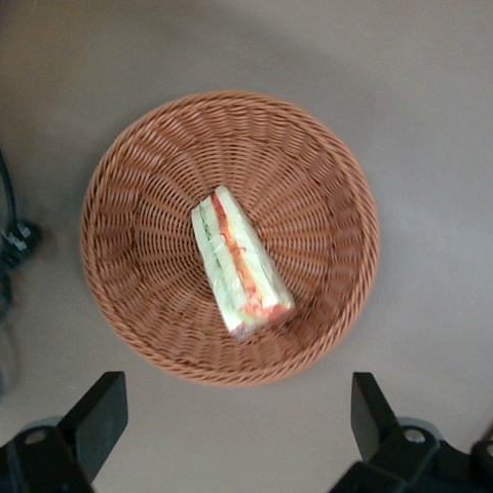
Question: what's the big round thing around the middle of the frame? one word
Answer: basket

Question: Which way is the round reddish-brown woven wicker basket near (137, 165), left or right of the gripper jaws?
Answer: Left.

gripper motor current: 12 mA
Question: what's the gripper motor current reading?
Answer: 12 mA

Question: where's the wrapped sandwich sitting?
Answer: in the wicker basket

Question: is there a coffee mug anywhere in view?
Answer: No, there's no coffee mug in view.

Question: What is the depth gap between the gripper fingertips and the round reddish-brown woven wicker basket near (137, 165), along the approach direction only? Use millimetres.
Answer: 258 mm.

